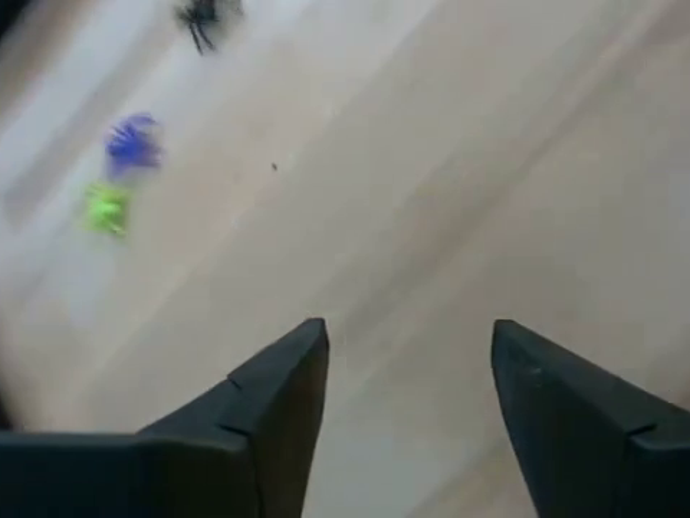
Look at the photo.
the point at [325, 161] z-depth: 17.9 cm
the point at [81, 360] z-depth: 20.9 cm
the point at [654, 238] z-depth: 13.3 cm
